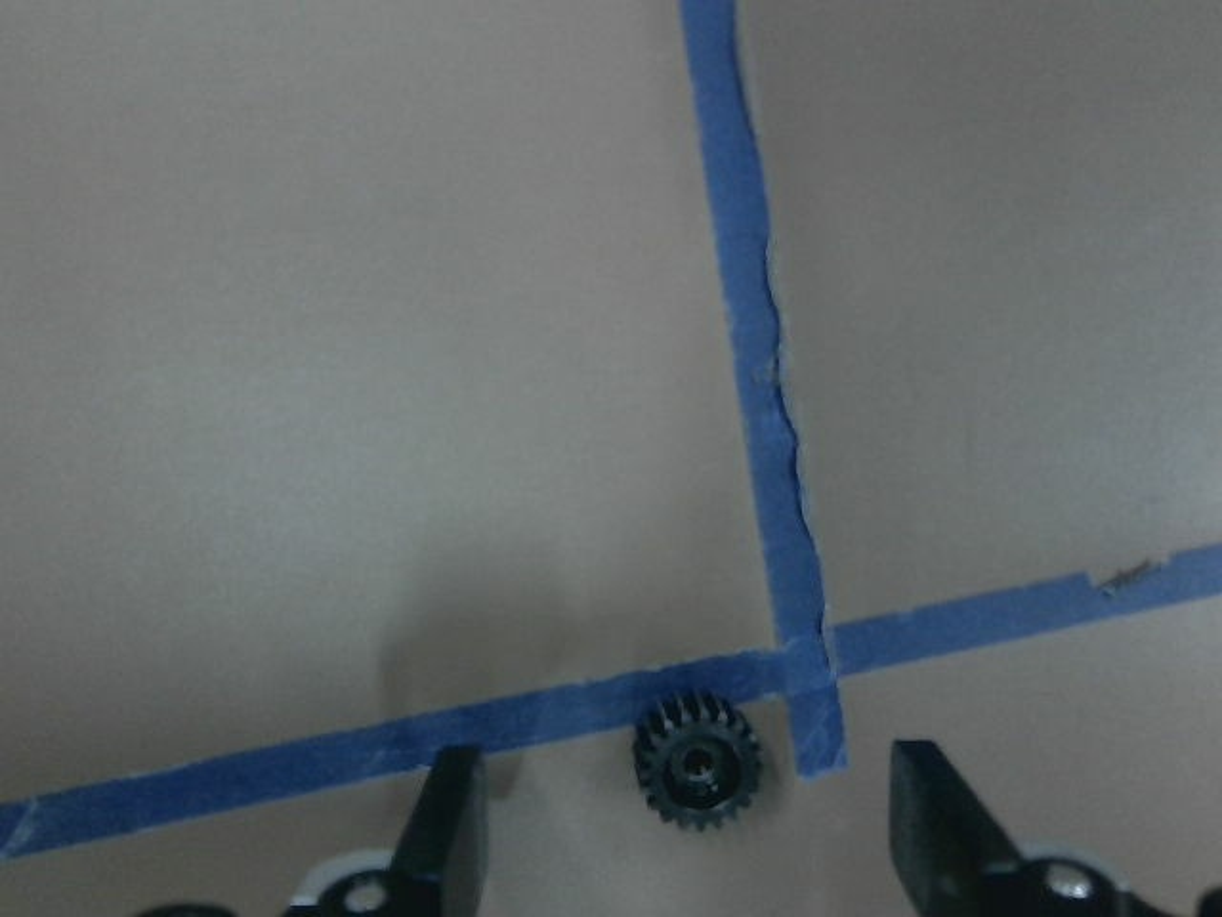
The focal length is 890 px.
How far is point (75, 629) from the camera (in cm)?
14.9
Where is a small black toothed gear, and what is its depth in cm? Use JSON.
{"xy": [697, 746], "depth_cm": 15.6}
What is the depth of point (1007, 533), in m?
0.162
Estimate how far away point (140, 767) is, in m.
0.153
